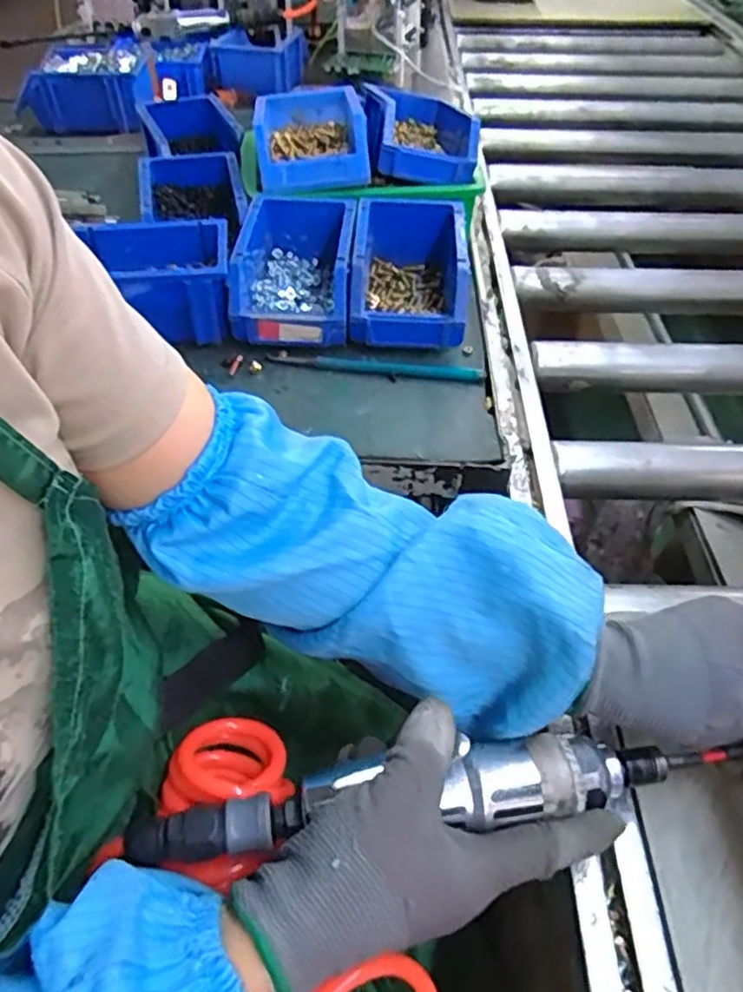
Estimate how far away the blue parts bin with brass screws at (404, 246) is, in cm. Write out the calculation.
Edges: (409, 200), (409, 349)
Actual size ≈ 13.7 cm
Size in the image = 349 - 200 = 149 px
Focal length ≈ 670 px
Depth = focal length · actual size / size in the image = 670 · 13.7 / 149 = 61.6 cm
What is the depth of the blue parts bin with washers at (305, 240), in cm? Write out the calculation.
Edges: (289, 198), (289, 347)
Actual size ≈ 13.7 cm
Size in the image = 347 - 198 = 149 px
Depth = focal length · actual size / size in the image = 670 · 13.7 / 149 = 61.6 cm
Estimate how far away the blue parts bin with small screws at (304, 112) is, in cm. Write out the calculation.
Edges: (254, 139), (367, 139)
Actual size ≈ 11.6 cm
Size in the image = 367 - 254 = 113 px
Depth = focal length · actual size / size in the image = 670 · 11.6 / 113 = 68.8 cm
